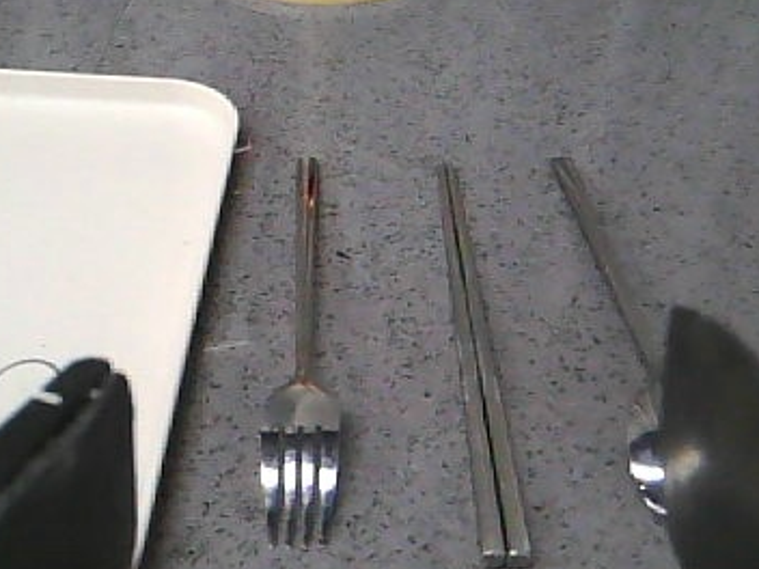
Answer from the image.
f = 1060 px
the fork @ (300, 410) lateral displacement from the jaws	left by 3 cm
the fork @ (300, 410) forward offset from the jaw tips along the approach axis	19 cm
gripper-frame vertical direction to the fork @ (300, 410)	down
